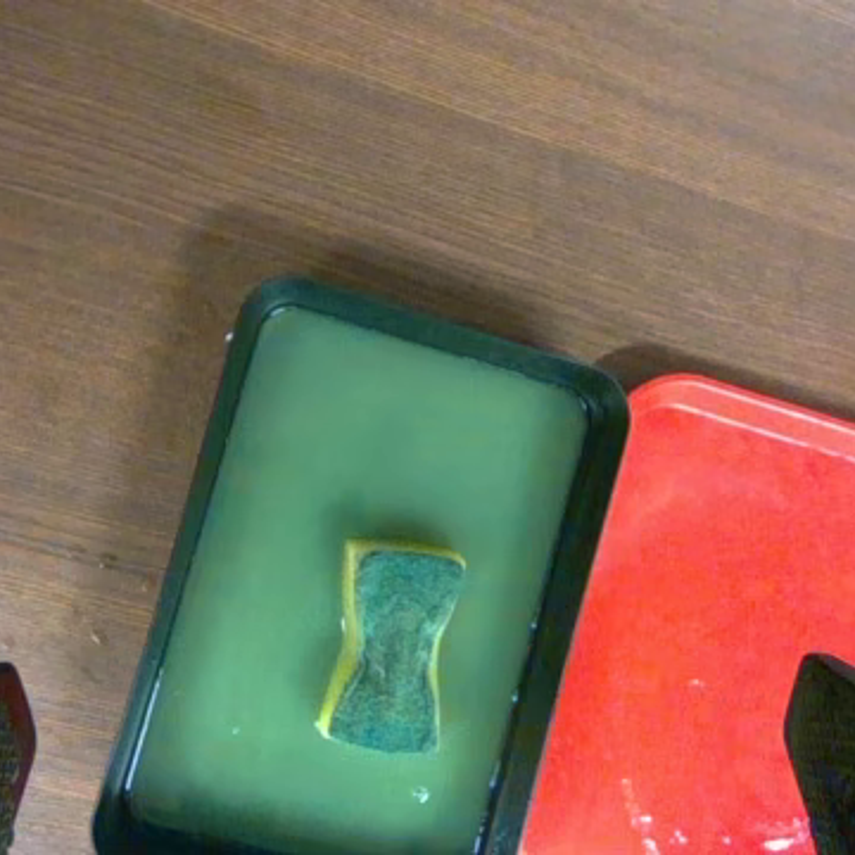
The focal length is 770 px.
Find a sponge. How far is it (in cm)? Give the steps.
Location: (378, 713)
Edges: (374, 750), (407, 543)
Size in pixels = √((407 − 374)² + (750 − 543)²) = 210 px
Real size ≈ 9.5 cm
Depth = focal length × real size / size in pixels = 770 × 9.5 / 210 = 34.8 cm
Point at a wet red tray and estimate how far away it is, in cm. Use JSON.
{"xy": [806, 535], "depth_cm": 42.3}
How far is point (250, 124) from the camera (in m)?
0.387
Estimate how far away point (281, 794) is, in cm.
36.7
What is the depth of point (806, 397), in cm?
43.0
